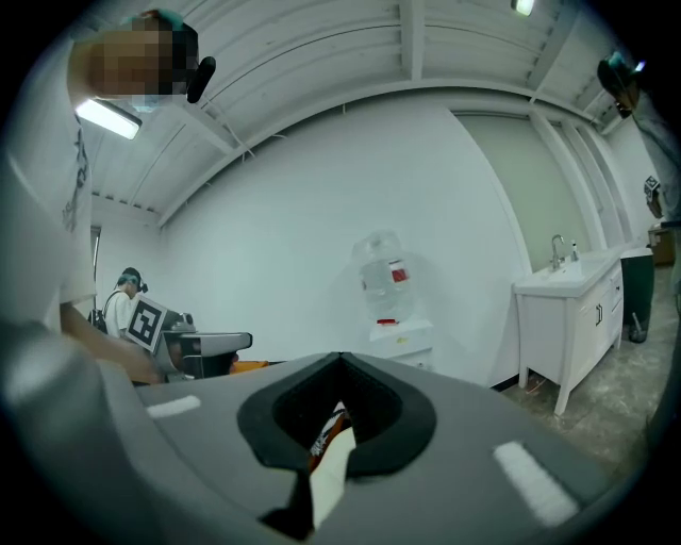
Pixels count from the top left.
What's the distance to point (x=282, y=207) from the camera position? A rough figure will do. 123 centimeters
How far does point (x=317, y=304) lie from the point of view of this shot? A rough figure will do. 110 centimeters
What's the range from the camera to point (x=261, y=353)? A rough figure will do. 120 centimeters
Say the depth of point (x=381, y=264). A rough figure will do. 74 centimeters
